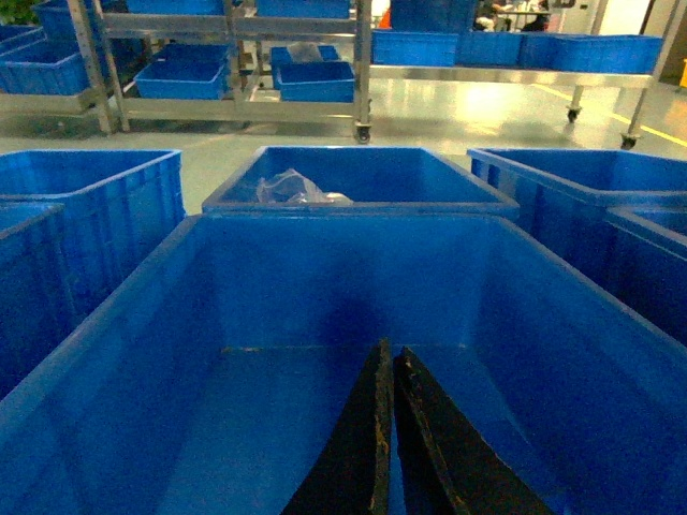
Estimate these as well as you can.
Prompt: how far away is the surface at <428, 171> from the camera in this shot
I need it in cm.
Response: approx. 83.1 cm

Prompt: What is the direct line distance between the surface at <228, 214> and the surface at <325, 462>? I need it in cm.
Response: approx. 40.3 cm

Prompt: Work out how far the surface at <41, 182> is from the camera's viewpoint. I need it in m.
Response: approx. 0.862 m

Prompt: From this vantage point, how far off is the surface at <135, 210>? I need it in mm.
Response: approx. 672 mm

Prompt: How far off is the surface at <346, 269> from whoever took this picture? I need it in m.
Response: approx. 0.461 m

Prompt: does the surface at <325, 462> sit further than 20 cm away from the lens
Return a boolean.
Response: false

